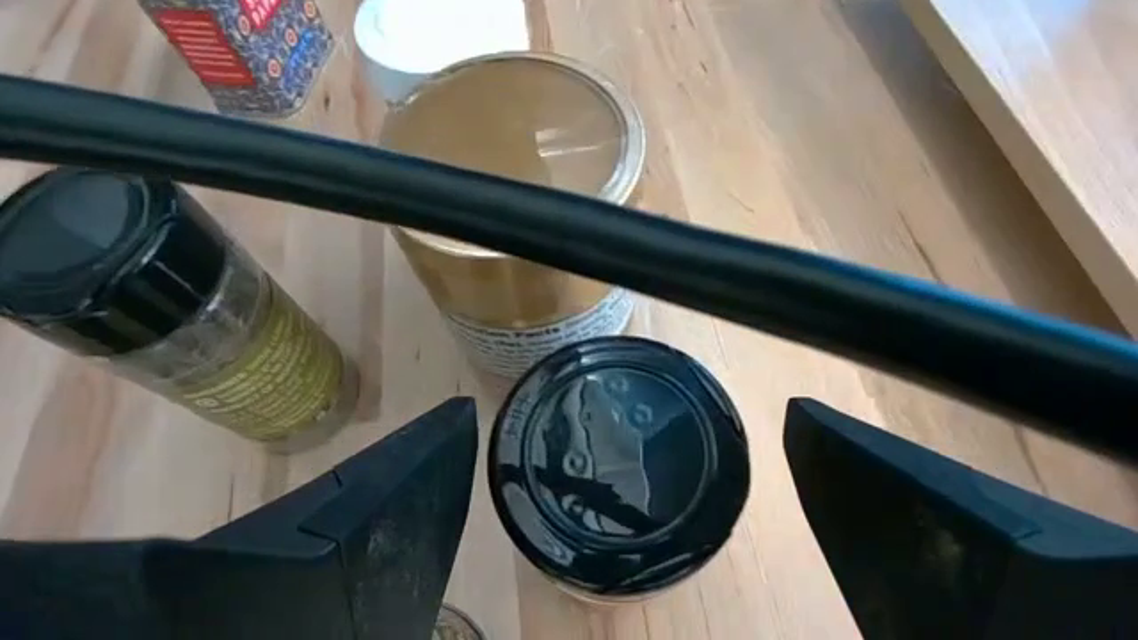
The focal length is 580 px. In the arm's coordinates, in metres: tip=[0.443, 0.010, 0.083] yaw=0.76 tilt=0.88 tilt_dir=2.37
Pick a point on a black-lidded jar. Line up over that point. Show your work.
Black-lidded jar: pixel (619, 457)
Spot straight below the gripper: (634, 421)
Error right in the picture: about -0.003 m
Error up in the picture: about -0.011 m
Picture right, in the arm's axes = (cos(yaw), sin(yaw)) = (cos(0.76), sin(0.76)) = (0.725, 0.689)
Picture up, in the arm's axes = (-sin(yaw), cos(yaw)) = (-0.689, 0.725)
Move = error right * picture right + error up * picture up = -0.003 * (0.725, 0.689) + (-0.011) * (-0.689, 0.725) = (0.005, -0.010) m
Target = tip + move = (0.443, 0.010) + (0.005, -0.010) = (0.448, 0.000) m
Length of the move = sqrt(0.005^2 + (-0.010)^2) = 0.011 m
Lined up before the move (within 0.02 m)? 0.011 < 0.02, so yes
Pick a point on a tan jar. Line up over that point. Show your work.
Tan jar: pixel (480, 132)
Spot straight below the gripper: (634, 421)
Error right in the picture: about -0.031 m
Error up in the picture: about 0.059 m
Picture right, in the arm's axes = (cos(yaw), sin(yaw)) = (cos(0.76), sin(0.76)) = (0.725, 0.689)
Picture up, in the arm's axes = (-sin(yaw), cos(yaw)) = (-0.689, 0.725)
Move = error right * picture right + error up * picture up = -0.031 * (0.725, 0.689) + 0.059 * (-0.689, 0.725) = (-0.063, 0.021) m
Target = tip + move = (0.443, 0.010) + (-0.063, 0.021) = (0.380, 0.031) m
Length of the move = sqrt((-0.063)^2 + 0.021^2) = 0.066 m
Lined up before the move (within 0.02 m)? 0.066 >= 0.02, so no
